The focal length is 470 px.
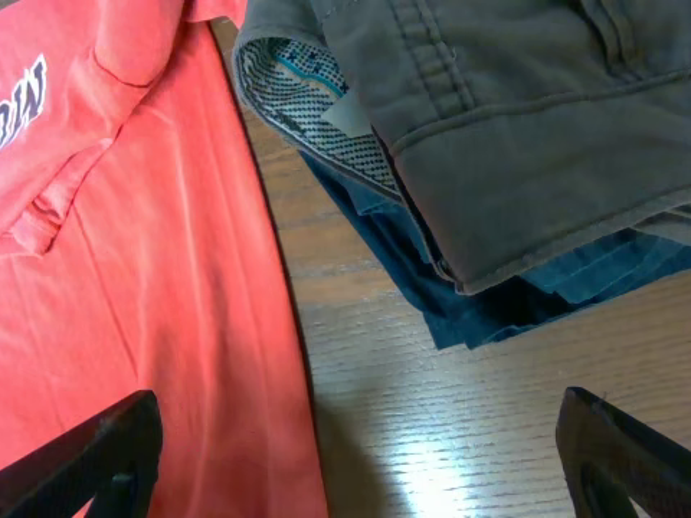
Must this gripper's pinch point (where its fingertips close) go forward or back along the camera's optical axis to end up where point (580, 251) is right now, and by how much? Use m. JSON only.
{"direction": "forward", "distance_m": 0.067}

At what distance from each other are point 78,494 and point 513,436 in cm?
20.8

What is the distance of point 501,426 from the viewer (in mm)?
232

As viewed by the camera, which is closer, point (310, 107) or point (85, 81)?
point (310, 107)

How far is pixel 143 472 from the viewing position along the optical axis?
9.2cm

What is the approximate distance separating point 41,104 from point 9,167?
0.146 feet

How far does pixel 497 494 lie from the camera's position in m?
0.234

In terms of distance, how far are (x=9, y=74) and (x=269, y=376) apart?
24.4 centimetres

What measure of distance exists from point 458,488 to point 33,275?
280 mm

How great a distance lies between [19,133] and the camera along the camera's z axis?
0.286 metres

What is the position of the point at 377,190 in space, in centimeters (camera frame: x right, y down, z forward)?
(0.9, -2.0, 13.5)

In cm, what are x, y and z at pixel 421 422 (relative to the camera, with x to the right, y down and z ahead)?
(3.9, 8.5, 24.1)

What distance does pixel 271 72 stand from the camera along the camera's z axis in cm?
13.2

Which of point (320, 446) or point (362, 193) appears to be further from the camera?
point (320, 446)

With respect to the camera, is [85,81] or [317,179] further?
[85,81]

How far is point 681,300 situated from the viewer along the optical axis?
0.683 feet

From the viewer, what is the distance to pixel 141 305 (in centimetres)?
27.6

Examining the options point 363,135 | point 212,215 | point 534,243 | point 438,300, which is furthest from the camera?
point 212,215

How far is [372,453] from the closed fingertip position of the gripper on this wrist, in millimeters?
169

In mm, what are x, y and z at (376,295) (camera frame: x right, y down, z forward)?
(16, 19, 242)

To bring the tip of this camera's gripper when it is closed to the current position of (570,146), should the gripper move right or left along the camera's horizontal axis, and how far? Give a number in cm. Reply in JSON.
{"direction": "right", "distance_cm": 4.8}

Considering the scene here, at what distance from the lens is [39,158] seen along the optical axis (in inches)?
11.24

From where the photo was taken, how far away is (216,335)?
0.266 m

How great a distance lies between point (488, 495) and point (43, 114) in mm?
331

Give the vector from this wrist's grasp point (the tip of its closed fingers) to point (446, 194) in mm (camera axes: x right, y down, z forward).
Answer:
(20, -48, 5)

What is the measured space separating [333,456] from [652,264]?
0.597 feet

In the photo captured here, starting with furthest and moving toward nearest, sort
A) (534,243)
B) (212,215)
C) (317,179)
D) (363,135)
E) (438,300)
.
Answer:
(212,215) → (317,179) → (438,300) → (363,135) → (534,243)
